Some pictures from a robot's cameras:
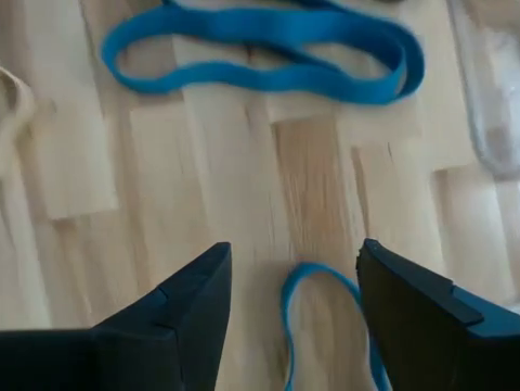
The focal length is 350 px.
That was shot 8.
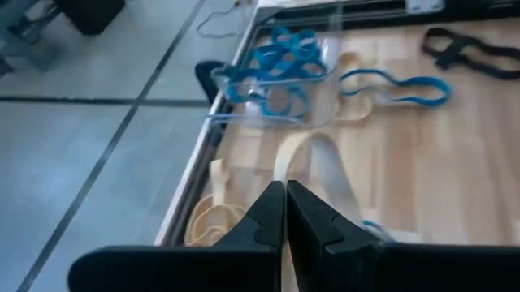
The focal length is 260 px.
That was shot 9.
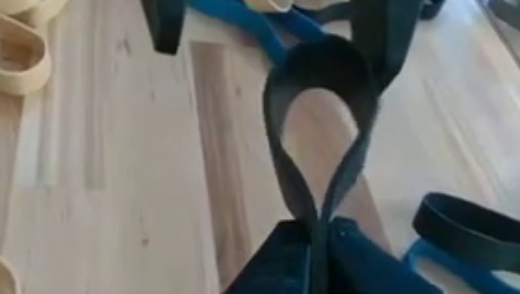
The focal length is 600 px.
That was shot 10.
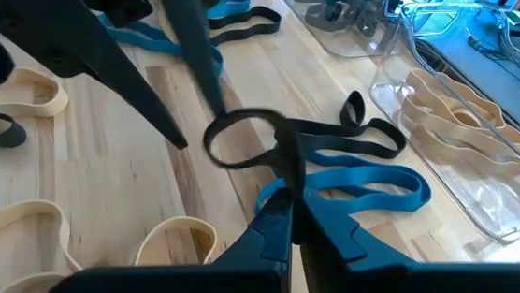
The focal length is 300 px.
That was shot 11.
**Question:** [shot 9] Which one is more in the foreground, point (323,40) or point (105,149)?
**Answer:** Comparing point (323,40) with point (105,149), the nearer to the camera is point (323,40).

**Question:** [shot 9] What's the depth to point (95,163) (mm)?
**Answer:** The depth of point (95,163) is 1732 mm.

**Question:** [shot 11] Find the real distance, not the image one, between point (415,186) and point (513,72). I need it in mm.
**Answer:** The distance of point (415,186) from point (513,72) is about 2928 mm.

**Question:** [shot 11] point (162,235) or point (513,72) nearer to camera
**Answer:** Of point (162,235) and point (513,72), the lower depth value goes to point (162,235).

